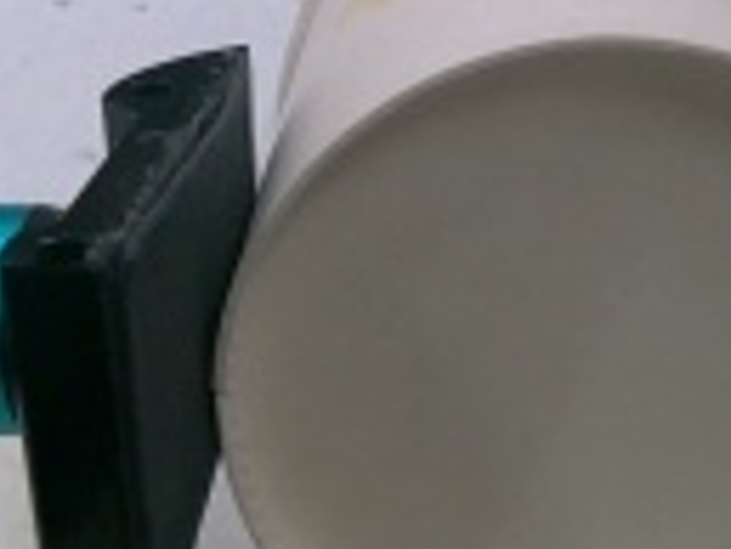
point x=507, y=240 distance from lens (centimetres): 8.2
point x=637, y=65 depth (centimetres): 7.8
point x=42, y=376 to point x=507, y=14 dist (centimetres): 3.8
